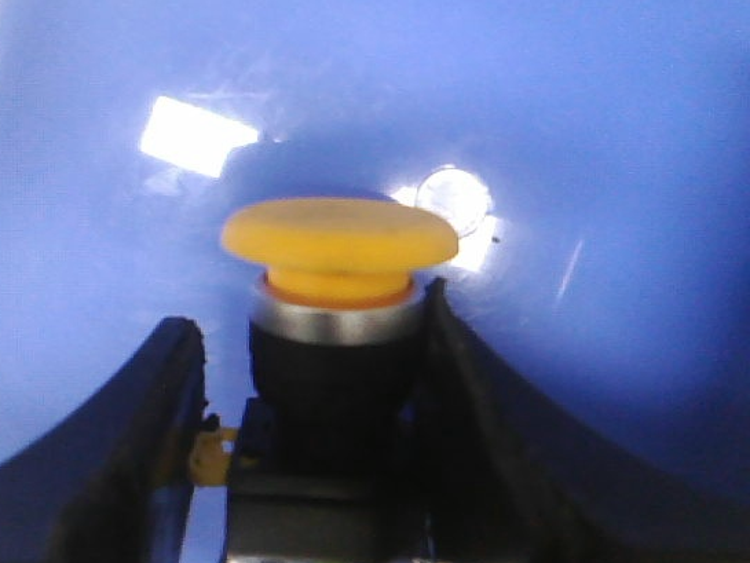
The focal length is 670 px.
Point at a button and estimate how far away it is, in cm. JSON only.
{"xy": [337, 270], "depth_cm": 10.8}
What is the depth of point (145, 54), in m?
0.146
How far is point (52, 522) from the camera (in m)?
0.063
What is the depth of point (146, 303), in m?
0.149
